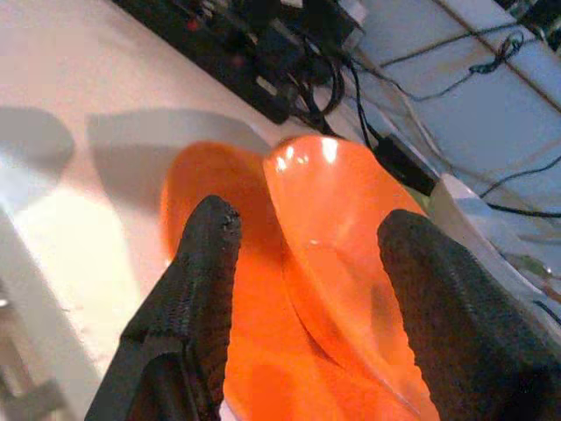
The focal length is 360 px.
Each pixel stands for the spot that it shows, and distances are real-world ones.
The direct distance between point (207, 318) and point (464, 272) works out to 2.0 inches.
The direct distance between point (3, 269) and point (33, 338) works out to 1.2 inches.
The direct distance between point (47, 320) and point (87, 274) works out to 0.9 inches.
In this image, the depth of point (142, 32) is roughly 12.4 inches.
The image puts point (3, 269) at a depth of 5.5 inches.
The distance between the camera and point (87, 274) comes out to 5.9 inches.
